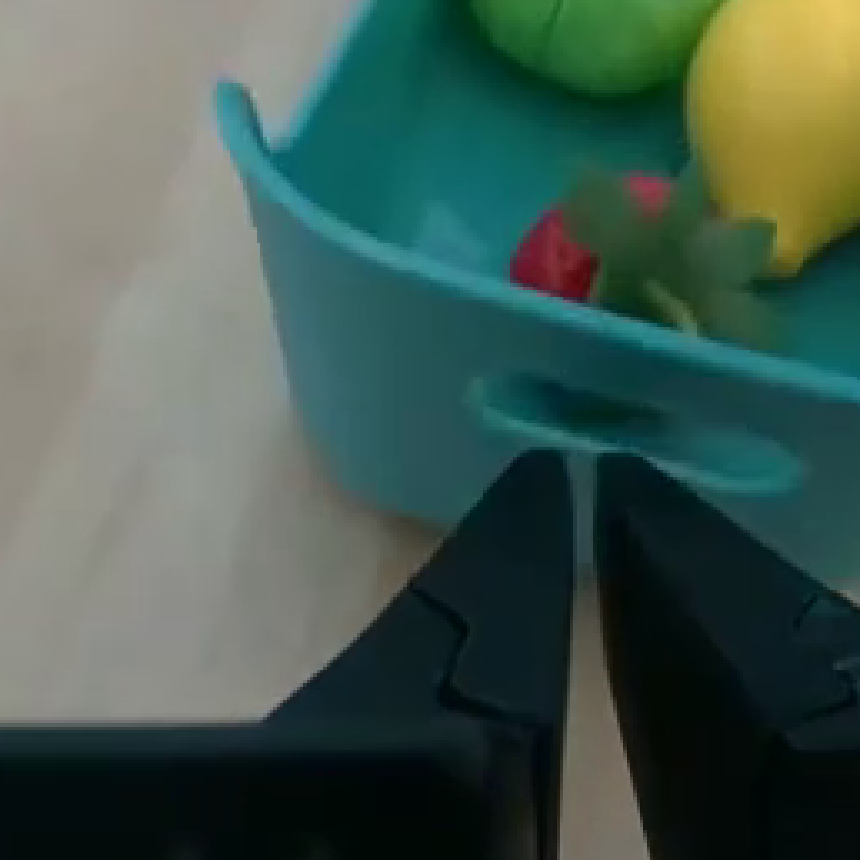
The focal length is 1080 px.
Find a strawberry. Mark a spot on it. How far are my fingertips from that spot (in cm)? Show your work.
Where the fingertips would meet: pixel (591, 508), depth: about 11.0 cm
Strawberry: pixel (628, 248), depth: about 15.2 cm
Forward = object depth - fingertip depth = 15.2 - 11.0 = 4.2 cm
Right of the fingertips: about 0.9 cm
Down from the fingertips: about -2.9 cm
Distance = sqrt(forward^2 + right^2 + down^2) = sqrt(4.2^2 + 0.9^2 + (-2.9)^2) = 5.2 cm
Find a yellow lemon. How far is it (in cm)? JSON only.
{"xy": [821, 61], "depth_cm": 17.4}
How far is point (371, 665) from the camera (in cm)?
6.4
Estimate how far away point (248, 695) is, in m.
0.131
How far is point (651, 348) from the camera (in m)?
0.099
